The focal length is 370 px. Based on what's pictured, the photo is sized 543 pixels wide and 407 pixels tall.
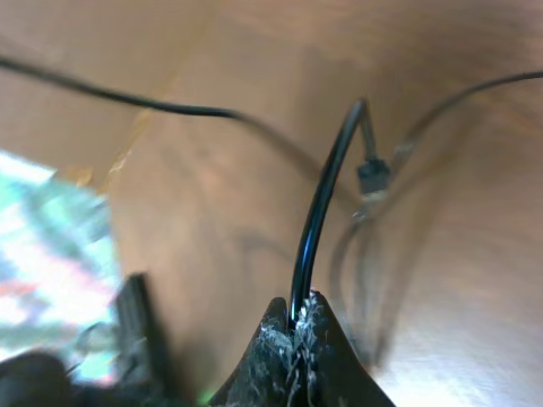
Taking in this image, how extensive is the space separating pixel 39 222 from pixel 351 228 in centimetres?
78.7

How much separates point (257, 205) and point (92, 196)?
58.9 centimetres

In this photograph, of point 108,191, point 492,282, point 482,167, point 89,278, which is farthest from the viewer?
point 89,278

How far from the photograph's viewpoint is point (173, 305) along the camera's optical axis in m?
0.464

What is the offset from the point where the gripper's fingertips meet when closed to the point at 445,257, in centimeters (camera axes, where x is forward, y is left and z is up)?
(14.6, -11.3, -0.2)

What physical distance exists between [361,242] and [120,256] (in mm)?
485

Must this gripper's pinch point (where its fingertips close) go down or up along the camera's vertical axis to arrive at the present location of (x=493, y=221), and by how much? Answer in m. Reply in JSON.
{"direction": "up", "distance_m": 0.023}

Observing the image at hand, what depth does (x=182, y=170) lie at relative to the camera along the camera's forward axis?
22.89 inches

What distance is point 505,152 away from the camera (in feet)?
0.772

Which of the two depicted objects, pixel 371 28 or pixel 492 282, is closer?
pixel 492 282

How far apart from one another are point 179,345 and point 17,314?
0.745 m

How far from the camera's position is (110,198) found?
791mm

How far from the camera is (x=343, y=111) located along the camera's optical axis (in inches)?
14.27

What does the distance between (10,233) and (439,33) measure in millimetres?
905

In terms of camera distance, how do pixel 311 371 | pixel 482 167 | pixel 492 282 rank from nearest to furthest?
pixel 311 371 < pixel 492 282 < pixel 482 167

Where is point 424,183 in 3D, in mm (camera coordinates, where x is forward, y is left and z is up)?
(271, -116, 15)

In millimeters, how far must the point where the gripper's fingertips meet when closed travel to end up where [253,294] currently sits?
277

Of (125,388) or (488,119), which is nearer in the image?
(488,119)

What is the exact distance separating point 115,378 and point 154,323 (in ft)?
0.233

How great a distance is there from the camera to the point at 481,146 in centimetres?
24.9

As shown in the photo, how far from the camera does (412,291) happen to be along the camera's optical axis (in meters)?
0.249

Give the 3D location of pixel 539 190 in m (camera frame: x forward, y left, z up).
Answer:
(0.213, -0.163, 0.008)

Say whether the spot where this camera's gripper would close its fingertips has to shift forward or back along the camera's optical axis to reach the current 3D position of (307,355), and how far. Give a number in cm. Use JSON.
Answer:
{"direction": "back", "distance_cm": 2.1}

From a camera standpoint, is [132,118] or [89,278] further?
[89,278]

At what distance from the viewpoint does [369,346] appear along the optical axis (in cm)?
25.9

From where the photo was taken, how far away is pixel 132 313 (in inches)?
18.91

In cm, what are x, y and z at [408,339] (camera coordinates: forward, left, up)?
(24.0, -9.2, -9.1)
